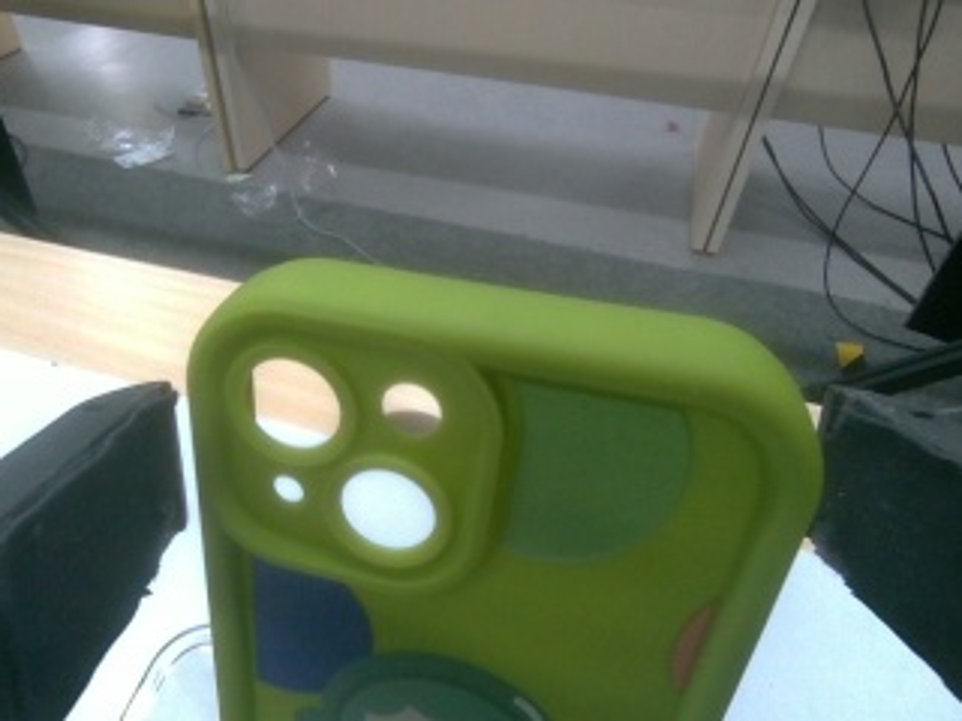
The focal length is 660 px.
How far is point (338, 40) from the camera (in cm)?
144.8
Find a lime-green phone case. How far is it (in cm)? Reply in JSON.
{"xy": [515, 497], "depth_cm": 8.2}
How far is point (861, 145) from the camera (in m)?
1.811
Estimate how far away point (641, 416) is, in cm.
7.4
